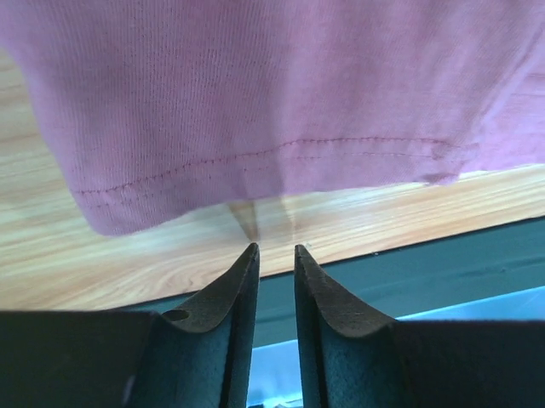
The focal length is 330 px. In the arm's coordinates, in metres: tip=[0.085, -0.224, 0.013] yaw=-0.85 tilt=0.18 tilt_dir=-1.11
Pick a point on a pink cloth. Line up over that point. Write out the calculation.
Pink cloth: pixel (176, 106)
Spot straight below the gripper: (273, 239)
Error right in the picture ≈ -0.025 m
Error up in the picture ≈ 0.081 m
Picture right, in the arm's axes = (cos(yaw), sin(yaw)) = (cos(-0.85), sin(-0.85)) = (0.660, -0.751)
Picture up, in the arm's axes = (-sin(yaw), cos(yaw)) = (0.751, 0.660)
Move = error right × picture right + error up × picture up = -0.025 × (0.660, -0.751) + 0.081 × (0.751, 0.660) = (0.044, 0.072) m
Target = tip + move = (0.085, -0.224) + (0.044, 0.072) = (0.129, -0.152) m
Length of the move = √(0.044² + 0.072²) = 0.084 m
Already lined up (within 0.02 m)? 0.084 ≥ 0.02, so no
